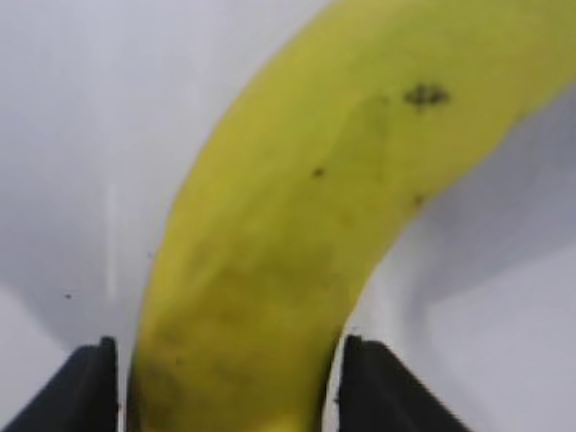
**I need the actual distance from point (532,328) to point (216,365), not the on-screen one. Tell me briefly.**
Measured point to point, point (532,328) and point (216,365) are 6.4 cm apart.

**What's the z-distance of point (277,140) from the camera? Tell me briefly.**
Point (277,140) has a depth from the camera of 10.0 cm.

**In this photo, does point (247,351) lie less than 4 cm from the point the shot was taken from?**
no

